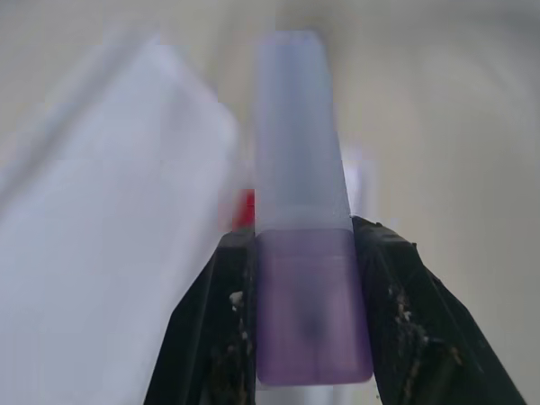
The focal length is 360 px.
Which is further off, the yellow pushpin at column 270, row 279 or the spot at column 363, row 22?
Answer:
yellow pushpin not found
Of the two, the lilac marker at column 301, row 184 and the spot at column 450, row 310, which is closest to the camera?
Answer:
the spot at column 450, row 310
